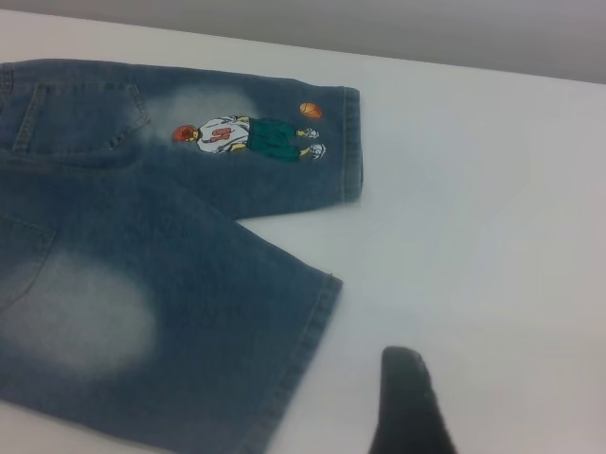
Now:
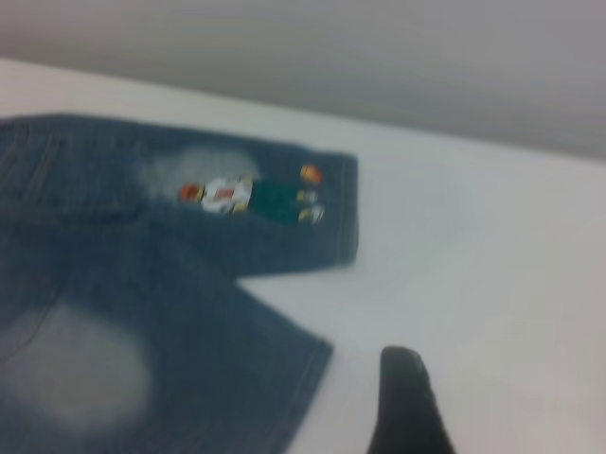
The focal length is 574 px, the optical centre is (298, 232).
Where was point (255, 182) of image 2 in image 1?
[252, 120]
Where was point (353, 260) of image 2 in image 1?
[357, 196]
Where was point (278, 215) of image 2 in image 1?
[278, 153]
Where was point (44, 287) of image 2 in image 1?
[40, 235]
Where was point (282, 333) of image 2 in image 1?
[287, 272]
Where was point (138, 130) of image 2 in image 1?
[128, 72]
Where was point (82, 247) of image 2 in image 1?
[77, 193]
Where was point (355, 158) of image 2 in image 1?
[357, 92]
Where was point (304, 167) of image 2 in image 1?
[303, 104]
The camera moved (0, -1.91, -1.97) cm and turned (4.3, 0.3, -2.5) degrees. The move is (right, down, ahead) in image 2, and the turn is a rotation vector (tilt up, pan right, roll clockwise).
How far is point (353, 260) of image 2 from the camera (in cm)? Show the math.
Match in image 1: (357, 196)
Lens distortion: small
Corrected for the turn = (357, 196) rotated by (-4.3, -0.3, 2.5) degrees = (354, 242)
Shift in y = 242 − 260 = -18 px
Pixels from centre = 242 − 232 = 10 px
Depth = (focal length × move down − pixels from centre × move ahead) ÷ shift = (574 × (-1.91) − 10 × (-1.97)) ÷ (-18) = (-1096.34 − (-19.7)) ÷ (-18) = -1076.64 ÷ (-18) = 59.8 cm
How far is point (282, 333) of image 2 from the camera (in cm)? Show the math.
Match in image 1: (287, 272)
Lens distortion: small
Corrected for the turn = (287, 272) rotated by (-4.3, -0.3, 2.5) degrees = (281, 315)
Shift in y = 315 − 333 = -18 px
Pixels from centre = 315 − 232 = 83 px
Depth = (focal length × move down − pixels from centre × move ahead) ÷ shift = (574 × (-1.91) − 83 × (-1.97)) ÷ (-18) = (-1096.34 − (-163.51)) ÷ (-18) = -932.83 ÷ (-18) = 51.8 cm
